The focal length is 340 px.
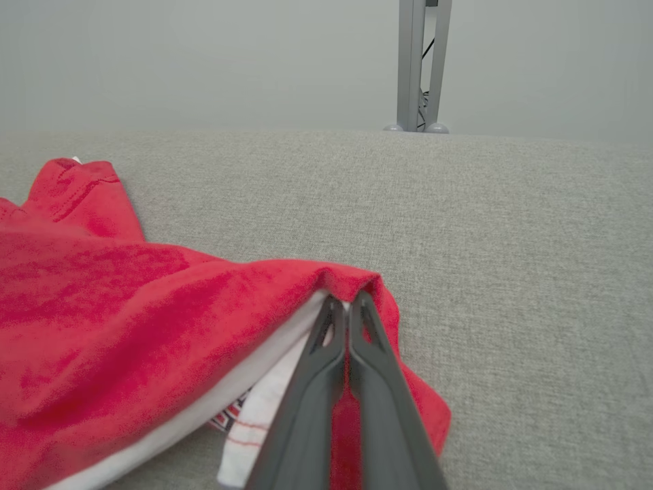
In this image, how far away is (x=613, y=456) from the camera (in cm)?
9.7

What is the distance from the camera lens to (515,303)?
0.14 m

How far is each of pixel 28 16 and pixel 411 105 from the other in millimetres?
684

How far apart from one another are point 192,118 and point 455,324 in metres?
0.67

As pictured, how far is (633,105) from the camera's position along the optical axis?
0.46m

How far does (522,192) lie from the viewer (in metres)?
0.21

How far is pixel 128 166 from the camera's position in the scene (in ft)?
0.93

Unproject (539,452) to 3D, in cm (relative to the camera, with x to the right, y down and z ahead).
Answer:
(7.0, 6.9, 10.1)

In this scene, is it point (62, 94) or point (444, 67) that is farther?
point (62, 94)

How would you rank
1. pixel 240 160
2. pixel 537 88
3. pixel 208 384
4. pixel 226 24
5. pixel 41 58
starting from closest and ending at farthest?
pixel 208 384 → pixel 240 160 → pixel 537 88 → pixel 226 24 → pixel 41 58

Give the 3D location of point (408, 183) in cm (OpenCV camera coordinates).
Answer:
(5.4, -4.1, 22.5)

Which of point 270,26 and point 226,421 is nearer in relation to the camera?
point 226,421

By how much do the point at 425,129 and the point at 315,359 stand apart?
579 mm

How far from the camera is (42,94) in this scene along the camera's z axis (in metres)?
0.72

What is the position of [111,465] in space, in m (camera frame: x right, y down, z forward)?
(-0.065, 0.067, 0.097)

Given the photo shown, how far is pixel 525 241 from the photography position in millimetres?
171

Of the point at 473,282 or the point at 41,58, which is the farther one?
the point at 41,58

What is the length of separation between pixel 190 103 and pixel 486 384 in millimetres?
689

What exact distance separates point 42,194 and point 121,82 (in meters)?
0.56

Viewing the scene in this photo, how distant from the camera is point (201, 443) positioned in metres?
0.12

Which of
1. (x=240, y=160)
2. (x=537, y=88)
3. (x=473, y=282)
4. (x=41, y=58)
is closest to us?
(x=473, y=282)

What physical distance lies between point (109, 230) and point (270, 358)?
14.4 cm

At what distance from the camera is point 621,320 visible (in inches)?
5.20
